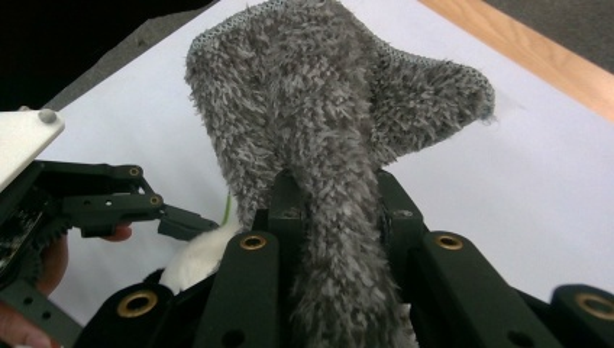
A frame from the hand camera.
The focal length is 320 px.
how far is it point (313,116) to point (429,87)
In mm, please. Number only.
52
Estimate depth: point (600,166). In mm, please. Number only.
253
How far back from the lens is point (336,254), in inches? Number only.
2.9
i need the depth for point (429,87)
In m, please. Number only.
0.118
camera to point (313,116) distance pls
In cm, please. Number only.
9.5
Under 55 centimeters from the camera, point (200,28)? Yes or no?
yes
